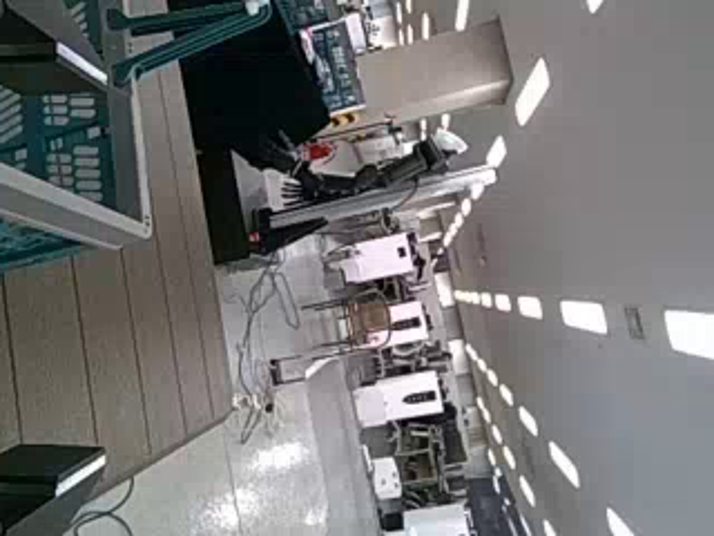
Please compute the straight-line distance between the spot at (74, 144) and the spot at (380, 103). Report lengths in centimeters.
469.7cm
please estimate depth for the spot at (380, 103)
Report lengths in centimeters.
478.4cm
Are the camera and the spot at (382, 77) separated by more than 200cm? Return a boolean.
true
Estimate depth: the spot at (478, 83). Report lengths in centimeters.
485.7cm
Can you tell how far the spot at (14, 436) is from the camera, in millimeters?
380mm
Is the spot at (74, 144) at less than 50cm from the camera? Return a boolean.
true
